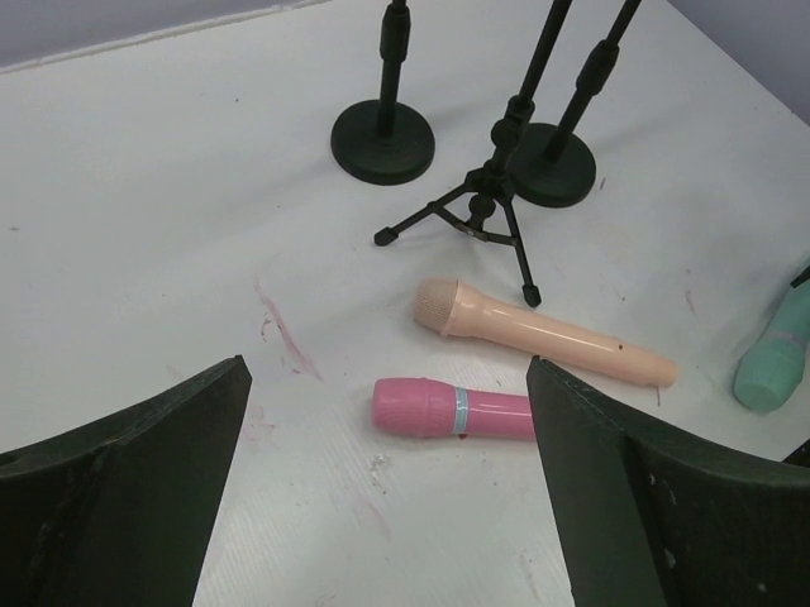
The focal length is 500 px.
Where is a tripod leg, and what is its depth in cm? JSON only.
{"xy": [529, 290], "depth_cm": 45.0}
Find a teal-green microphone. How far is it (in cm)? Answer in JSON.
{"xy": [772, 367], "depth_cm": 42.2}
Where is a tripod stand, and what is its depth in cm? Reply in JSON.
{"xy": [490, 186], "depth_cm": 40.5}
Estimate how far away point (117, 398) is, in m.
0.38
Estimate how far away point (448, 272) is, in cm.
47.0
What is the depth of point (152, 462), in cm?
9.5
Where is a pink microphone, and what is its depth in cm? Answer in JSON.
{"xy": [418, 407], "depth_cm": 36.5}
